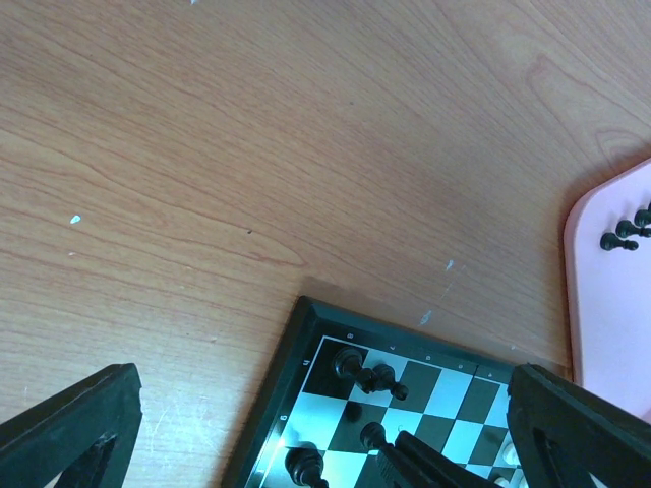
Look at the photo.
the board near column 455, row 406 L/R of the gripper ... right
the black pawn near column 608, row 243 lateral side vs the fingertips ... right
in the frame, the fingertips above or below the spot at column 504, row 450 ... above
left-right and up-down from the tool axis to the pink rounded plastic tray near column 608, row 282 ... 10.0 inches to the right and 4.1 inches down
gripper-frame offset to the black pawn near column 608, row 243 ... 9.3 inches to the right, 2.5 inches down and 8.9 inches forward
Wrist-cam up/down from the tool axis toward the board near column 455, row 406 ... down
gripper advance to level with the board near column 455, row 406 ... 5.0 inches
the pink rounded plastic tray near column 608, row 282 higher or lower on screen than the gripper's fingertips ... higher
